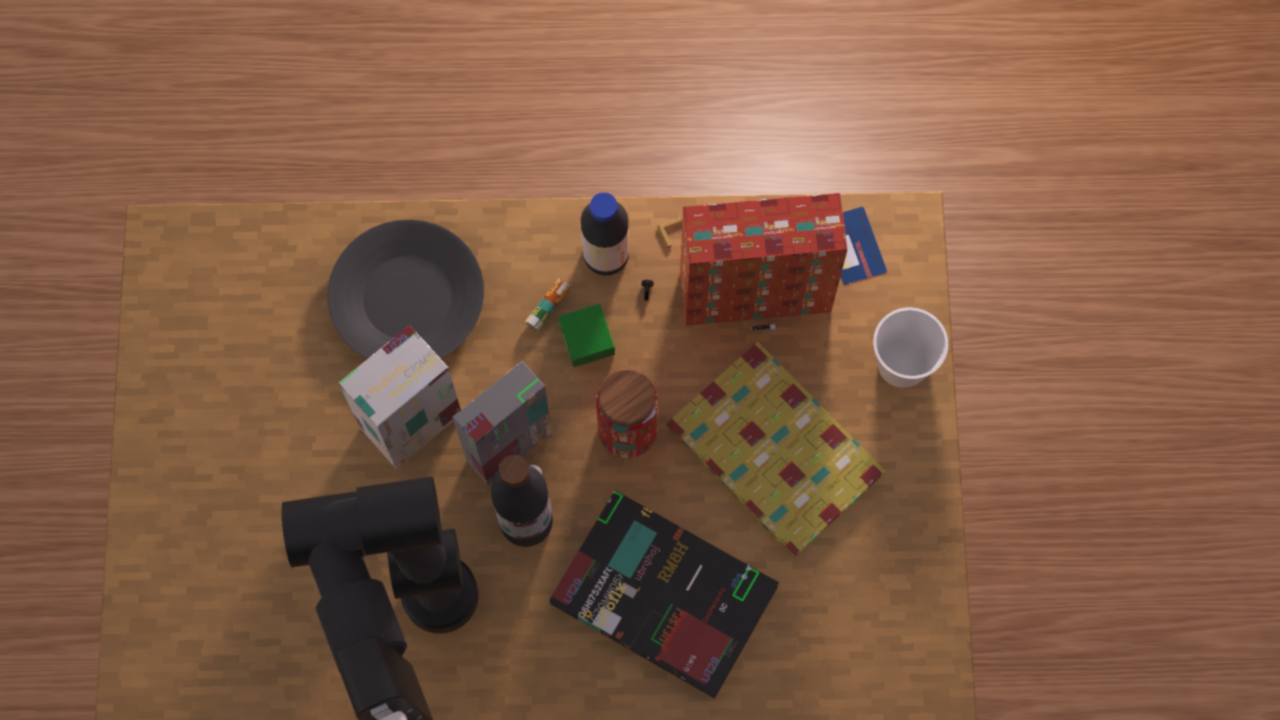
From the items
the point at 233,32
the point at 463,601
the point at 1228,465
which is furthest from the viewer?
the point at 233,32

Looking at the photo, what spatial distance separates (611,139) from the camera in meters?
3.352

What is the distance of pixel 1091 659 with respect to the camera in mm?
3100

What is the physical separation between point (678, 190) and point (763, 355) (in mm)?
976

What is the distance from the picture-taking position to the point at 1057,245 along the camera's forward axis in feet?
10.814

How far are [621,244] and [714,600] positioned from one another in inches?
16.19

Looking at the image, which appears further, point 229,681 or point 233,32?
point 233,32

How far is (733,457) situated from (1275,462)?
1202 millimetres

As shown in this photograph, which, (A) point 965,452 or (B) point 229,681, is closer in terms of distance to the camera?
(B) point 229,681

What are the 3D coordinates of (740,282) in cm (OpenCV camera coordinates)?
(11.0, -8.5, 228.8)

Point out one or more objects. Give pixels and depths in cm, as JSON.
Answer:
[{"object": "box", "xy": [402, 396], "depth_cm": 220.4}, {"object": "plate", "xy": [405, 287], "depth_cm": 242.5}]

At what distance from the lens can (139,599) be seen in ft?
7.612

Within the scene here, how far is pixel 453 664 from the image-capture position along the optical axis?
90.46 inches

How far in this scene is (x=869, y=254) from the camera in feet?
8.002

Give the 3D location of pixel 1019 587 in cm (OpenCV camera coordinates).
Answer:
(56.7, 34.0, 313.3)

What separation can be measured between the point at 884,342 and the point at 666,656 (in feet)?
1.434

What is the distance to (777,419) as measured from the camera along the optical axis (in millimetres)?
2366

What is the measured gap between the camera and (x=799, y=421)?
2366 mm
